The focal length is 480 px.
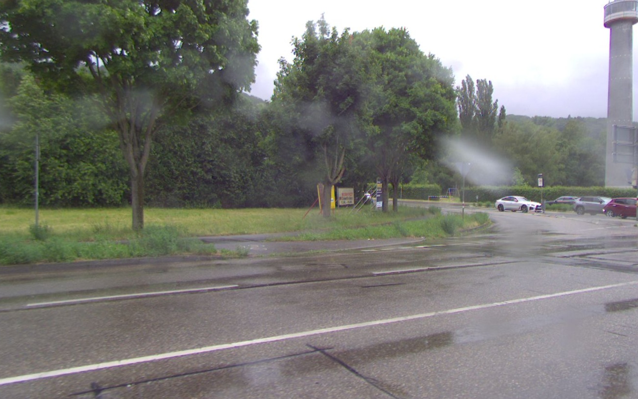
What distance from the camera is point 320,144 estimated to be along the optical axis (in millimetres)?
22078

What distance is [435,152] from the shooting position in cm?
3906

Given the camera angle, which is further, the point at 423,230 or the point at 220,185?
the point at 220,185

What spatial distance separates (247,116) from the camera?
162ft

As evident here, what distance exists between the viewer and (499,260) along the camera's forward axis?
10613 millimetres

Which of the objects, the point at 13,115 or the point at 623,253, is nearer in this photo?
the point at 623,253

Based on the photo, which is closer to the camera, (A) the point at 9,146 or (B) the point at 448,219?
(B) the point at 448,219

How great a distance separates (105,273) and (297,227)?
9.23 meters

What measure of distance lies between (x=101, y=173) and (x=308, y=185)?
19.8m

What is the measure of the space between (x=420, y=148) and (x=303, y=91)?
19541mm

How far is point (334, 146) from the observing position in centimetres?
2226

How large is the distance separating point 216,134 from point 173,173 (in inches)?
254

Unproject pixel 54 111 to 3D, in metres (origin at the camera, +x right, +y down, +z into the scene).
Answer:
(-22.47, -7.15, 41.02)

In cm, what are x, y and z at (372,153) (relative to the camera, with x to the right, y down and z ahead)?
(359, -293, 3211)

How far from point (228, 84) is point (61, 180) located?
90.7 feet

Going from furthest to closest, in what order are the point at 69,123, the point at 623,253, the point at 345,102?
the point at 69,123, the point at 345,102, the point at 623,253

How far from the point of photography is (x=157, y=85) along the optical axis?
16305mm

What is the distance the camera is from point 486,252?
11917 mm

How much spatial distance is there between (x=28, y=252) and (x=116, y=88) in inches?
267

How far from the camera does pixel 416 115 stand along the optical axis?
27.8 m

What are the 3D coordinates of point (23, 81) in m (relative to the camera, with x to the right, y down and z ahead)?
(-24.05, -9.23, 39.28)

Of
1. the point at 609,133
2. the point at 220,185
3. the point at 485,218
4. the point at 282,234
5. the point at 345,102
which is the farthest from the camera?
the point at 220,185

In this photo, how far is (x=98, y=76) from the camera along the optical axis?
17617mm
